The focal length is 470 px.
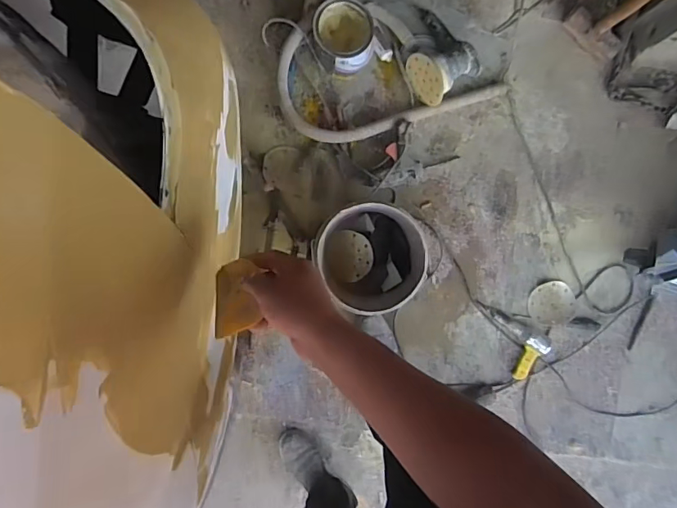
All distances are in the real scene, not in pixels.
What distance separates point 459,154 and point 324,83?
0.427 m

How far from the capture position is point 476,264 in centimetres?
133.8

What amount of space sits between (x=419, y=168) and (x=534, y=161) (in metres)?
0.339

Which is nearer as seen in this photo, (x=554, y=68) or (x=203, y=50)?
(x=203, y=50)

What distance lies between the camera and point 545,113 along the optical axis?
1.336 m

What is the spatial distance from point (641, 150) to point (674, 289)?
42.1cm

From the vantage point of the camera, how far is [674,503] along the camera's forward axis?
1360mm

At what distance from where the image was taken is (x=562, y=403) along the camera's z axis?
1.355m

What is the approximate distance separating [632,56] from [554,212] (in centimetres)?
50.7

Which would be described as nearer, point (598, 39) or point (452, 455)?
point (452, 455)

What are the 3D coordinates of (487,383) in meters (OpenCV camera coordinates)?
(0.433, 0.373, 1.343)

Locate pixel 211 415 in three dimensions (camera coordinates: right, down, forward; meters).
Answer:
(-0.202, 0.260, 0.785)

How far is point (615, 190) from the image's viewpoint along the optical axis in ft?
4.272

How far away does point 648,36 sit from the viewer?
123.1 centimetres

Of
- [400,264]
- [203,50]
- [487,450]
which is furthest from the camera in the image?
[400,264]

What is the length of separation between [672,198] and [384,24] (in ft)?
3.288

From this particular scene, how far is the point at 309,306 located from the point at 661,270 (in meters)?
1.163

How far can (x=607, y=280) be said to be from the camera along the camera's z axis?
4.364 feet

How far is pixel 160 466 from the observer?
24.97 inches

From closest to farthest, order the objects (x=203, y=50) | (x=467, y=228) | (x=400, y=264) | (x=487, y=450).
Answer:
(x=487, y=450), (x=203, y=50), (x=400, y=264), (x=467, y=228)

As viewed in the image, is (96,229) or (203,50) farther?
(203,50)

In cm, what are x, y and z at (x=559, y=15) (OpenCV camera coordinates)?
(62.5, -67.4, 129.2)

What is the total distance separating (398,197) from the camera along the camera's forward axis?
51.82 inches
